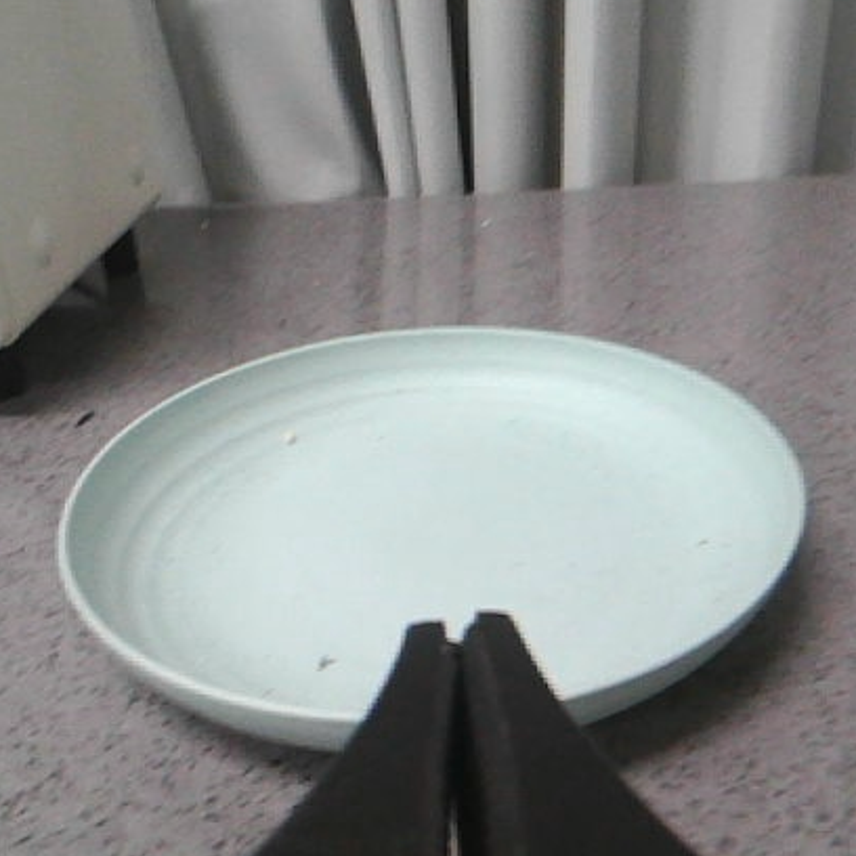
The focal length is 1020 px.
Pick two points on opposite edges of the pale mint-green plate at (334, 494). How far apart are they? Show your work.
Physical span ~ 19.0 cm
Opposite edges: (62, 572), (803, 492)
Span in the image = sqrt((803 - 62)**2 + (572 - 492)**2) = 745 px
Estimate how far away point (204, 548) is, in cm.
30.0
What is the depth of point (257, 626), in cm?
26.9
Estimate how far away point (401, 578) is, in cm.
28.4
